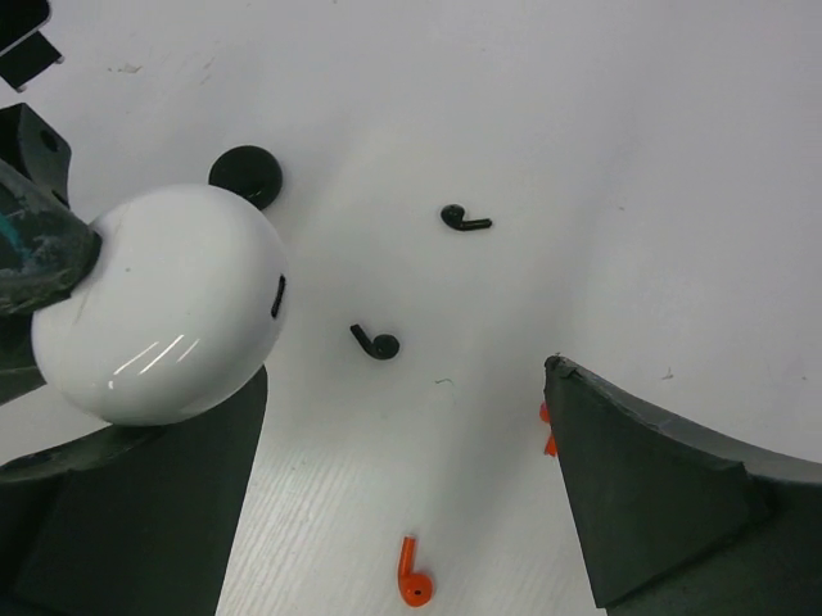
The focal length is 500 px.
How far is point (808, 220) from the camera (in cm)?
29.9
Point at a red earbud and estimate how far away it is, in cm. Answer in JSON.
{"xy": [412, 580], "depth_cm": 24.9}
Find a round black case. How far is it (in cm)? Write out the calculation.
Pixel: (244, 176)
Edge pixels: (219, 157), (280, 189)
Size in pixels = √((280 − 219)² + (189 − 157)²) = 69 px
Real size ≈ 4.8 cm
Depth = focal length × real size / size in pixels = 500 × 4.8 / 69 = 34.8 cm
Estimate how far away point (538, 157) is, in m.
0.33
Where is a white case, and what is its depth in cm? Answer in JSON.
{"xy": [161, 302], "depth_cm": 8.4}
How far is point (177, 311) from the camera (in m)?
0.08
